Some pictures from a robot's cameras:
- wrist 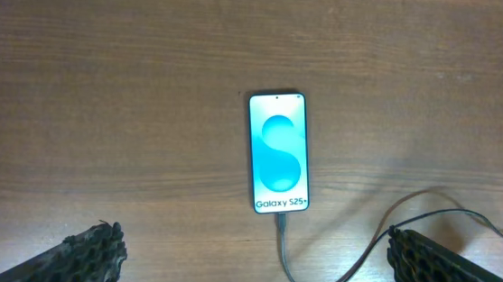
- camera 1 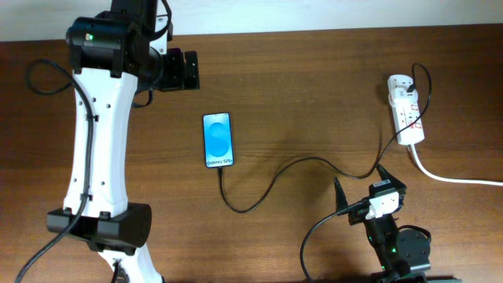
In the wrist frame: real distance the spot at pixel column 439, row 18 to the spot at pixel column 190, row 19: 34.6 cm
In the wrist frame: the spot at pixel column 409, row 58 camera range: 40.2 cm
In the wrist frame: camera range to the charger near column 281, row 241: 40.5 cm
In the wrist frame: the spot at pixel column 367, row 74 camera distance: 39.9 cm
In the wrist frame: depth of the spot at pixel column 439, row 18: 40.1 cm
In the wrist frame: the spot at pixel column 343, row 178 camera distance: 40.7 cm
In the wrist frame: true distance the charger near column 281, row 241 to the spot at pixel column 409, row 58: 31.5 cm
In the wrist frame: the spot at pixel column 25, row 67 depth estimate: 36.5 cm
